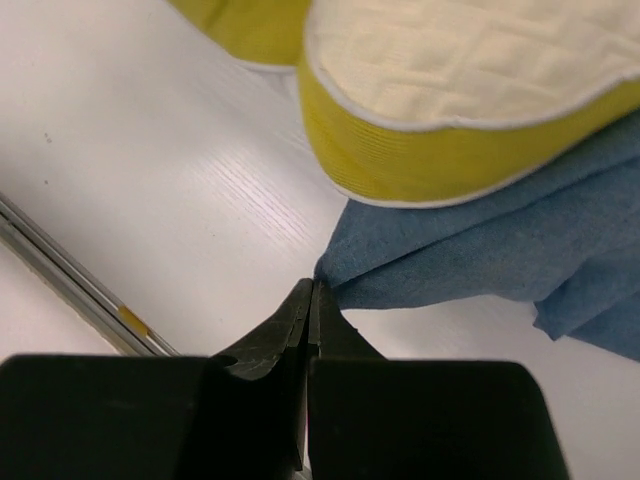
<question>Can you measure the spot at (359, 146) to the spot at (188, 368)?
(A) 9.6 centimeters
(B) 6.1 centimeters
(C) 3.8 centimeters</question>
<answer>(A) 9.6 centimeters</answer>
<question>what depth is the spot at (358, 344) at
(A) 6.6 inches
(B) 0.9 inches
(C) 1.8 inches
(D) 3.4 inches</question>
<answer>(D) 3.4 inches</answer>
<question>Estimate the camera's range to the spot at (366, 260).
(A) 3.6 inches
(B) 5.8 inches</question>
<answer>(B) 5.8 inches</answer>
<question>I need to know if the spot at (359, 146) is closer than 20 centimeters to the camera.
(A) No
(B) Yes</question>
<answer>(B) Yes</answer>
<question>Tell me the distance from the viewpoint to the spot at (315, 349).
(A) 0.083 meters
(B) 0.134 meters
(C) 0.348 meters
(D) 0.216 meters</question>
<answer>(A) 0.083 meters</answer>
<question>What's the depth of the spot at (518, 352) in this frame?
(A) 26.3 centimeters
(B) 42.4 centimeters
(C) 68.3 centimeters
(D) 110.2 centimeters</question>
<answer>(A) 26.3 centimeters</answer>
